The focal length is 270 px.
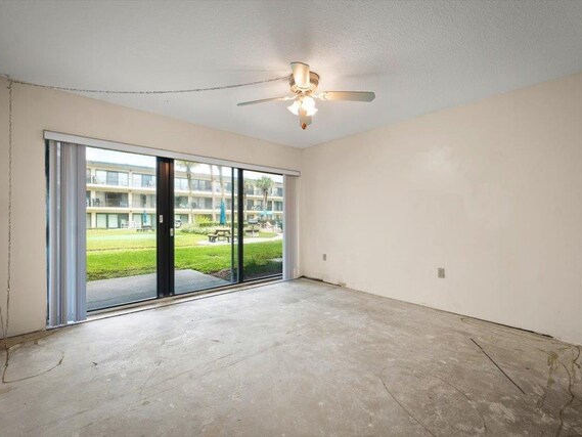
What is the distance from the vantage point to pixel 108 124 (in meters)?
3.19

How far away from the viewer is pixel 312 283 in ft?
16.1

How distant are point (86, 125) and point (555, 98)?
193 inches

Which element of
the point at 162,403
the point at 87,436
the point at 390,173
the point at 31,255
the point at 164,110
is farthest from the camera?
the point at 390,173

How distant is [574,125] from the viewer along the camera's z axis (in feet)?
8.66

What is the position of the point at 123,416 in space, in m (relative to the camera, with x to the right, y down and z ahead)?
(-1.01, 1.19, 1.62)

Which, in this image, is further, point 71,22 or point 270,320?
point 270,320

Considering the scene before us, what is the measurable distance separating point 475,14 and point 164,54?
2344 millimetres

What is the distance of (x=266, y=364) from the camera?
221cm

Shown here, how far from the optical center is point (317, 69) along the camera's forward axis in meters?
2.51

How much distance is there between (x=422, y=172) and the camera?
372 centimetres

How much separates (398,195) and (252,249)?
283 centimetres

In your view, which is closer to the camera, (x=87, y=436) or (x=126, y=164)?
(x=87, y=436)

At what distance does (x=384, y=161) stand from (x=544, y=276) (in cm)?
228

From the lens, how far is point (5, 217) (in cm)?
259

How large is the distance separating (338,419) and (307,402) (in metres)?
0.22

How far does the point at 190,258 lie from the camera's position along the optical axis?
24.4 ft

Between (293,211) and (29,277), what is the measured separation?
12.4 feet

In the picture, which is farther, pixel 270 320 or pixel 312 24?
pixel 270 320

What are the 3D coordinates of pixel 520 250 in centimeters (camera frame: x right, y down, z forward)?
(243, 34, 296)

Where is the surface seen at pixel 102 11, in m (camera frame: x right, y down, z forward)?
(-1.26, -1.38, 1.80)

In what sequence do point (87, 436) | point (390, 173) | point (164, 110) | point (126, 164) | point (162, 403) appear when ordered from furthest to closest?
point (126, 164) > point (390, 173) > point (164, 110) > point (162, 403) > point (87, 436)

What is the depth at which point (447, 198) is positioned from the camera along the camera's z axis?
3.50m
